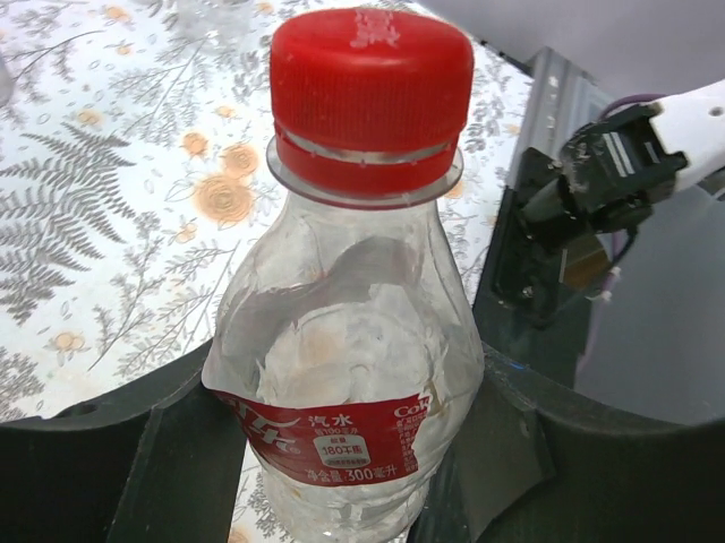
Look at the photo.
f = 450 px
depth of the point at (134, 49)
15.0 inches
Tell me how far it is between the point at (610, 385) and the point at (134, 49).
21.2 inches
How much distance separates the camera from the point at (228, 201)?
14.2 inches
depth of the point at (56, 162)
12.8 inches
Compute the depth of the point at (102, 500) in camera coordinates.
2.4 inches
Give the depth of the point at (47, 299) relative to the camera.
11.4 inches
